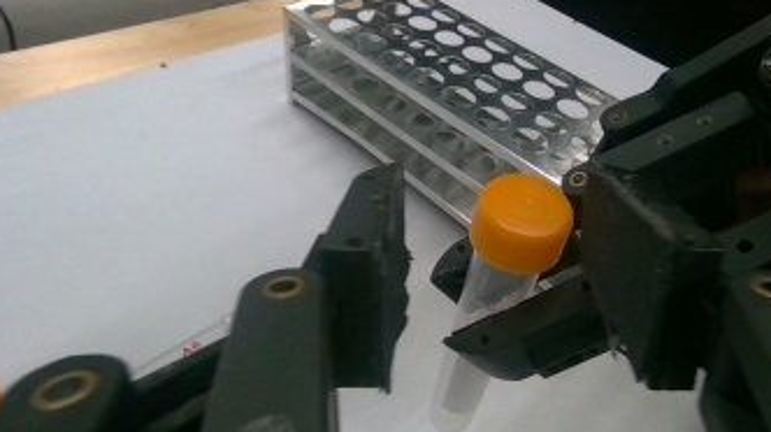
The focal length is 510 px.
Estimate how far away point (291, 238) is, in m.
0.279
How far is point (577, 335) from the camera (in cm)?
11.8
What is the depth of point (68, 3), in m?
1.713
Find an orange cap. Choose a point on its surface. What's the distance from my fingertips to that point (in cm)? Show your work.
Where the fingertips would meet: at (488, 206), depth ≈ 11.2 cm
Orange cap: at (523, 214), depth ≈ 10.5 cm
Ahead = object depth - fingertip depth = 10.5 - 11.2 = -0.7 cm
Right of the fingertips ≈ 0.7 cm
Down from the fingertips ≈ 0.2 cm
Straight-line distance = sqrt(ahead^2 + right^2 + down^2) = sqrt((-0.7)^2 + 0.7^2 + 0.2^2) = 1.0 cm
